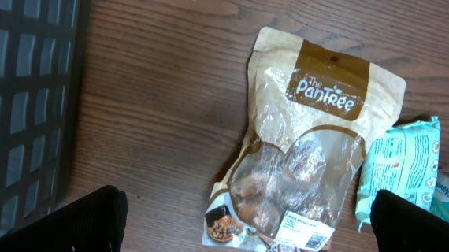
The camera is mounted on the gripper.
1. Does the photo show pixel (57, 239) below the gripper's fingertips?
Yes.
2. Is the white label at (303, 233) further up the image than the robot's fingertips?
No.
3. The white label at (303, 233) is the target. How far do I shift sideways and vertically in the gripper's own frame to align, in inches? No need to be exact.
To line the gripper up with the white label at (303, 233) in its own frame, it should move 2 in to the right and 6 in down.
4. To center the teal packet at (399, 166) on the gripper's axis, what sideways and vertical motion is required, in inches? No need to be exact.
Aligning the claw with the teal packet at (399, 166) in the gripper frame takes 6 in to the right and 4 in down.
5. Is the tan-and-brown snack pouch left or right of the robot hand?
The tan-and-brown snack pouch is positioned to the gripper's right.
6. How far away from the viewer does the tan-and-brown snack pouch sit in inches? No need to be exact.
The camera is separated from the tan-and-brown snack pouch by 9 in.
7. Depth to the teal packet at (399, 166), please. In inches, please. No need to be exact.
Looking through the camera, the teal packet at (399, 166) is about 10 in away.
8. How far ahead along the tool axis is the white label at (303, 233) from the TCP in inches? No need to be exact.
The approach depth from the fingertips to the white label at (303, 233) is about 4 in.
